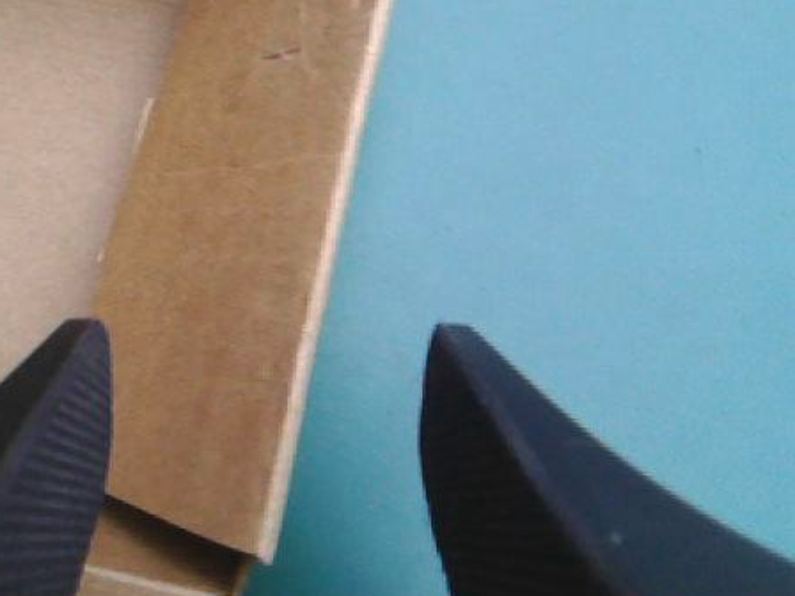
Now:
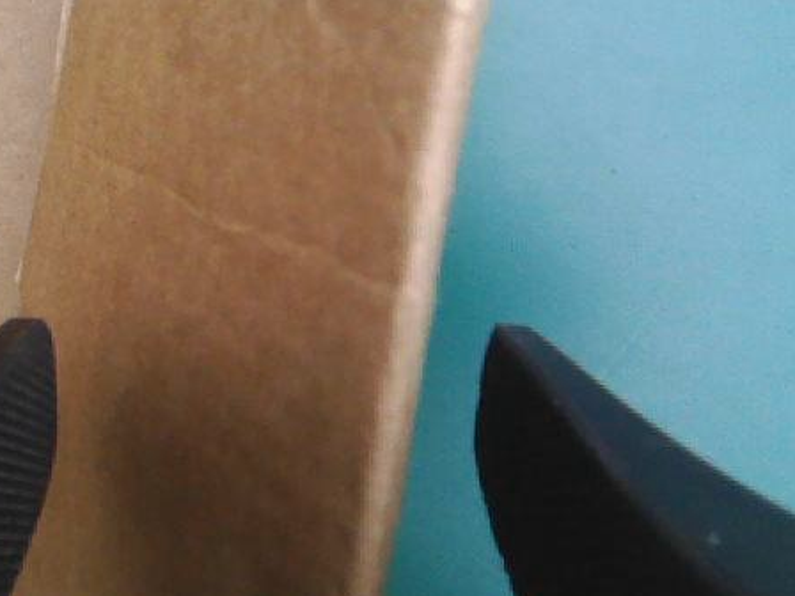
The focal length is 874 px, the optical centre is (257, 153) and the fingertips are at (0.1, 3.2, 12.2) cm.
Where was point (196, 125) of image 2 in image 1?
[239, 131]
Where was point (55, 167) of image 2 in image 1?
[137, 188]
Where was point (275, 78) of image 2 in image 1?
[287, 98]
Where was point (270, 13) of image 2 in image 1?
[284, 74]
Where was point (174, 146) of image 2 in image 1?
[224, 146]
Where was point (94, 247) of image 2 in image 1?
[167, 214]
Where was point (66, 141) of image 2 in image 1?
[145, 173]
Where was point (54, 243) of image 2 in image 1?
[136, 227]
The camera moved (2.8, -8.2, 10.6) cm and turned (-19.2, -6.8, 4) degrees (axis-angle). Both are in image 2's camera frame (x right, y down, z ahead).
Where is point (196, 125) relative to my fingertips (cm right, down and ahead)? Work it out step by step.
In image 1: (239, 131)
Lens distortion: small
With the camera's turn undone = (239, 131) rotated by (19.2, 6.8, -4) degrees = (334, -180)
Shift in y = -180 − 125 = -305 px
Pixels from centre = -180 − 153 = -333 px
Depth = (focal length × move down − pixels from centre × move ahead) ÷ shift = (874 × (-8.2) − (-333) × 10.6) ÷ (-305) = (-7166.8 − (-3529.8)) ÷ (-305) = -3637 ÷ (-305) = 11.9 cm
Right of the camera = (x − centre x) × depth ÷ focal length = (196 − 257) × 11.9 ÷ 874 = -0.8 cm
Down from the camera = (y − centre y) × depth ÷ focal length = (125 − 153) × 11.9 ÷ 874 = -0.4 cm
From the fingertips = (right, down, depth) − fingertips = (-0.8, -0.4, 11.9) − (0.1, 3.2, 12.2) = (-0.9, -3.6, -0.3) cm
Would closing now pinch that exact spot? no
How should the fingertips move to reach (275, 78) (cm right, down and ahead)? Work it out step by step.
In image 1: (287, 98)
Lens distortion: small
With the camera's turn undone = (287, 98) rotated by (19.2, 6.8, -4) degrees = (384, -223)
Shift in y = -223 − 78 = -301 px
Pixels from centre = -223 − 153 = -376 px
Depth = (focal length × move down − pixels from centre × move ahead) ÷ shift = (874 × (-8.2) − (-376) × 10.6) ÷ (-301) = (-7166.8 − (-3985.6)) ÷ (-301) = -3181.2 ÷ (-301) = 10.6 cm
Right of the camera = (x − centre x) × depth ÷ focal length = (275 − 257) × 10.6 ÷ 874 = 0.2 cm
Down from the camera = (y − centre y) × depth ÷ focal length = (78 − 153) × 10.6 ÷ 874 = -0.9 cm
From the fingertips = (right, down, depth) − fingertips = (0.2, -0.9, 10.6) − (0.1, 3.2, 12.2) = (0.1, -4.1, -1.6) cm
Would closing now pinch that exact spot? no
